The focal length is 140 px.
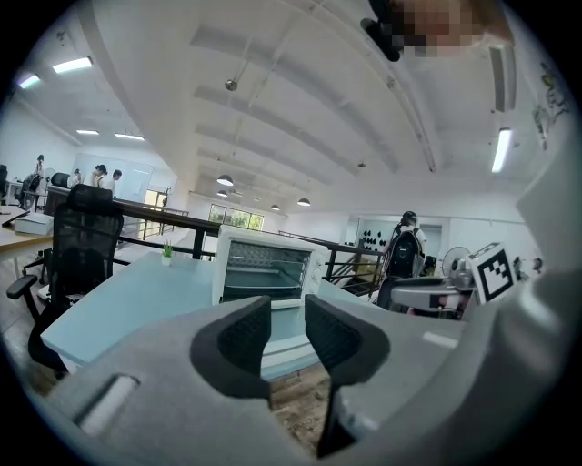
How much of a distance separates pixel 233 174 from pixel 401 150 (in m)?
5.999

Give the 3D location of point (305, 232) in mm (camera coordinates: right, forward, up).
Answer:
(665, 6193, -105)

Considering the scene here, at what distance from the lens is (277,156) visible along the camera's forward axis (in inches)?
170.58

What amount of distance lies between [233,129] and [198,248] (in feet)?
12.960

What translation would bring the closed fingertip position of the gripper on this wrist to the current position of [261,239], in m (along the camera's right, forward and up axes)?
(-0.099, 0.316, 0.023)

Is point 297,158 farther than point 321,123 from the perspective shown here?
Yes

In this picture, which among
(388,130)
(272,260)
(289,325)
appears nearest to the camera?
(289,325)

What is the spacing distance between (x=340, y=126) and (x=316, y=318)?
388.9cm

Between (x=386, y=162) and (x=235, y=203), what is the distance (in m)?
5.994

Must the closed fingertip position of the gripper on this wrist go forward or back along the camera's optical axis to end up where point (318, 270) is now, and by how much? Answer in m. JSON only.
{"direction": "forward", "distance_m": 0.446}

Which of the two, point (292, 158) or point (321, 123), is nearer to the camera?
point (321, 123)

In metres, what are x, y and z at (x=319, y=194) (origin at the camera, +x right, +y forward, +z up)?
(1.351, 6.168, 1.664)

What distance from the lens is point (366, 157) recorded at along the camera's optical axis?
3564mm

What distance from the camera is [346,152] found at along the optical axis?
3.625m

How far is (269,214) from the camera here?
6.359 meters

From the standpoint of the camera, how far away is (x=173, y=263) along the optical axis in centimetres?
60.9

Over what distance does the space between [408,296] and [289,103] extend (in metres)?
3.613

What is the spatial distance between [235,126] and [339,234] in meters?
5.317

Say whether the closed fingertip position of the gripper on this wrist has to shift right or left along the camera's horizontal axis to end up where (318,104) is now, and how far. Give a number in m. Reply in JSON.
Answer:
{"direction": "right", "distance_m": 0.586}

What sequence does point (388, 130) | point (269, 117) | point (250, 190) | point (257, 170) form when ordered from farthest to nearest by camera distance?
point (250, 190) > point (257, 170) > point (269, 117) > point (388, 130)

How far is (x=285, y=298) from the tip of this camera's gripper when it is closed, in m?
0.475

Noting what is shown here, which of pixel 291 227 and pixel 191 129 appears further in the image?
pixel 291 227

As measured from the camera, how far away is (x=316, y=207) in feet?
20.560

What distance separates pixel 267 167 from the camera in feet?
16.432

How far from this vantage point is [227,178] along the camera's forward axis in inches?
145.42

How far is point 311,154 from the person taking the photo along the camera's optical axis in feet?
13.377

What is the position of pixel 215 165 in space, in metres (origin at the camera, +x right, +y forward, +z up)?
(-2.964, 4.793, 2.595)
